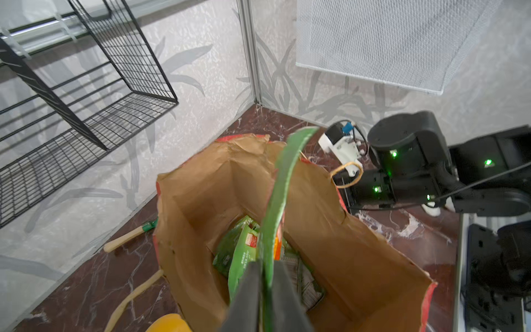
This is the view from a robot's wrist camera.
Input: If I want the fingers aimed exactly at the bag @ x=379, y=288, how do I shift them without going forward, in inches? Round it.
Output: Right 6 inches, then down 6 inches
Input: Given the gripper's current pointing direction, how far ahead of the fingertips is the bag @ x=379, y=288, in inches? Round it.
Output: 3 inches
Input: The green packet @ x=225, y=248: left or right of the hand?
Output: Left
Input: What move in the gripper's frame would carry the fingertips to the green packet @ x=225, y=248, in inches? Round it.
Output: Left 3 inches, then down 10 inches, then forward 9 inches
